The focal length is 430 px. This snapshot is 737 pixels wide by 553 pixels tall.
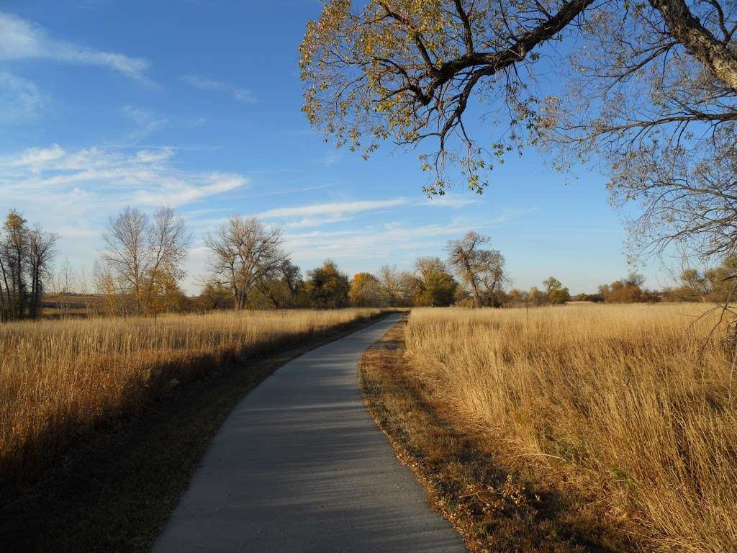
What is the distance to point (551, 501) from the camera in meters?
4.23

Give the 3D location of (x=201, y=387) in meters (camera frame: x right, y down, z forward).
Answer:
(-3.99, 2.65, 10.34)

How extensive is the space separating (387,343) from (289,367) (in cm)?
878

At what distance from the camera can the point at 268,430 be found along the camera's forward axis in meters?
6.70

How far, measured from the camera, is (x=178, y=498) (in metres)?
4.25

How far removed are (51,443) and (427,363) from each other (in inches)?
364

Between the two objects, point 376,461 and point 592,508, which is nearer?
point 592,508

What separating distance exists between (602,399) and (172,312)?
28.0m

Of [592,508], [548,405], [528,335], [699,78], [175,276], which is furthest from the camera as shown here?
[175,276]

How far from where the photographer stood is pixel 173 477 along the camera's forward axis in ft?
15.7

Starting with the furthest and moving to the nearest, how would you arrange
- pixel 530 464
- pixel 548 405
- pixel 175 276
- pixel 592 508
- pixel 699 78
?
pixel 175 276
pixel 699 78
pixel 548 405
pixel 530 464
pixel 592 508

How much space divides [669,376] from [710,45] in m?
4.75

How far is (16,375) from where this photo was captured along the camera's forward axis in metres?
6.43

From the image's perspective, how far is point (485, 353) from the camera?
31.6 ft

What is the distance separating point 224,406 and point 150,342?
4.33 metres

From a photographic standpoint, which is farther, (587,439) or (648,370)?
(648,370)

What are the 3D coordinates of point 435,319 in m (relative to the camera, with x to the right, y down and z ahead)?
(3.80, 2.45, 24.75)

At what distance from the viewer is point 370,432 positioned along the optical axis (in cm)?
658

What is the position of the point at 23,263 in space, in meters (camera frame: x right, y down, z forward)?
(-30.87, -1.13, 38.75)

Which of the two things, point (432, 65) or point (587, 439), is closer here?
point (587, 439)

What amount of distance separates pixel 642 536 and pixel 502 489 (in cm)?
125

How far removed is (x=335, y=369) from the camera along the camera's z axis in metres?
13.0

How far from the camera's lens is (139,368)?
827 centimetres
